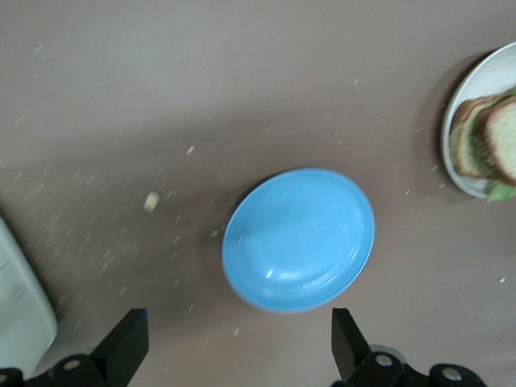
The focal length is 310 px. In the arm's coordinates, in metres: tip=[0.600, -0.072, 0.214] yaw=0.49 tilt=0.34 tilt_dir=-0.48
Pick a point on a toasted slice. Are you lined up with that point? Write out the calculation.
Toasted slice: pixel (497, 121)
Where the gripper would land: (215, 184)
Error right in the picture ≈ 0.326 m
Error up in the picture ≈ 0.067 m
Picture right, in the arm's axes = (cos(yaw), sin(yaw)) = (cos(0.49), sin(0.49)) = (0.882, 0.471)
Picture up, in the arm's axes = (-sin(yaw), cos(yaw)) = (-0.471, 0.882)
Move = error right × picture right + error up × picture up = 0.326 × (0.882, 0.471) + 0.067 × (-0.471, 0.882) = (0.256, 0.213) m
Target = tip + move = (0.600, -0.072) + (0.256, 0.213) = (0.856, 0.141) m
Length of the move = √(0.256² + 0.213²) = 0.333 m
Lined up (within 0.02 m)? 0.333 ≥ 0.02, so no
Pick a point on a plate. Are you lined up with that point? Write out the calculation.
Plate: pixel (300, 234)
Where the gripper would land: (215, 184)
Error right in the picture ≈ 0.106 m
Error up in the picture ≈ -0.076 m
Picture right, in the arm's axes = (cos(yaw), sin(yaw)) = (cos(0.49), sin(0.49)) = (0.882, 0.471)
Picture up, in the arm's axes = (-sin(yaw), cos(yaw)) = (-0.471, 0.882)
Move = error right × picture right + error up × picture up = 0.106 × (0.882, 0.471) + (-0.076) × (-0.471, 0.882) = (0.129, -0.017) m
Target = tip + move = (0.600, -0.072) + (0.129, -0.017) = (0.729, -0.089) m
Length of the move = √(0.129² + (-0.017)²) = 0.130 m
Lined up (within 0.02 m)? 0.130 ≥ 0.02, so no
